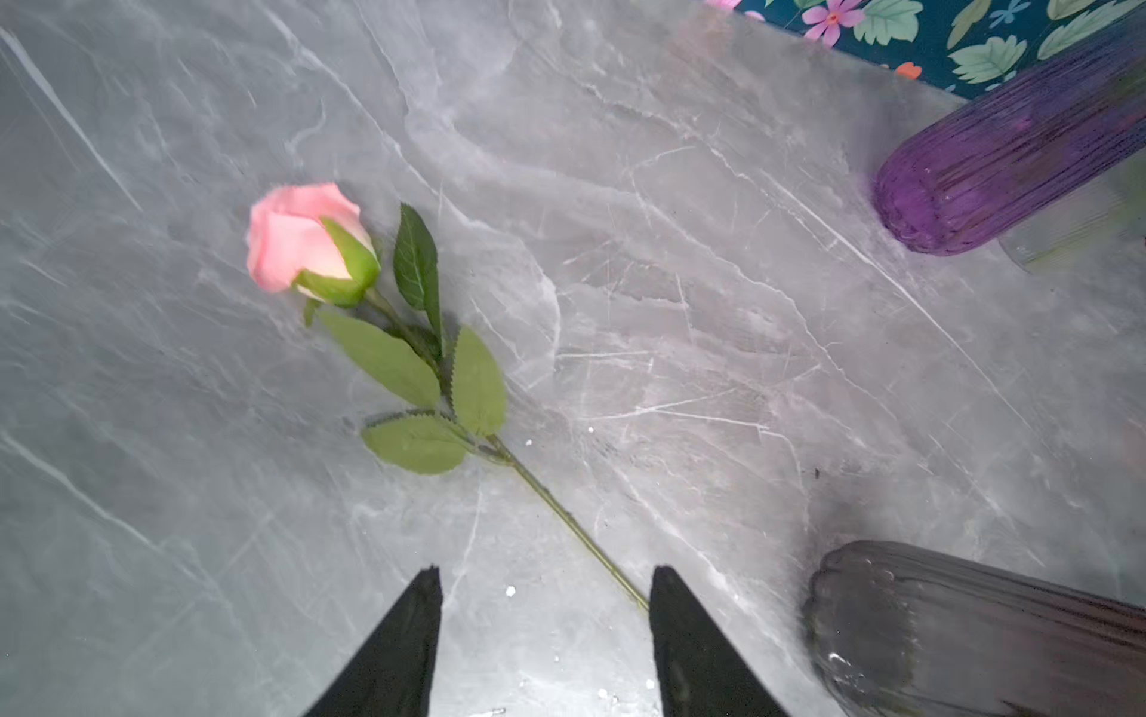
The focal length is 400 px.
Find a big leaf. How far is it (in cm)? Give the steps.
Pixel: (384, 354)
Endpoints: (367, 372), (393, 337)
Size in the image = sqrt((393 - 367)^2 + (372 - 337)^2) = 44 px
Real size: about 2.3 cm
Depth = focal length * real size / size in the image = 400 * 2.3 / 44 = 20.9 cm
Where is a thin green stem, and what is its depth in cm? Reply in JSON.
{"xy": [495, 441], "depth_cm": 22.5}
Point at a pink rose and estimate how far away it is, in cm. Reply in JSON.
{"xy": [312, 252], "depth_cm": 19.1}
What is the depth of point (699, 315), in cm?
28.8
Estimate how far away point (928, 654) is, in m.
0.194
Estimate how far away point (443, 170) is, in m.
0.267
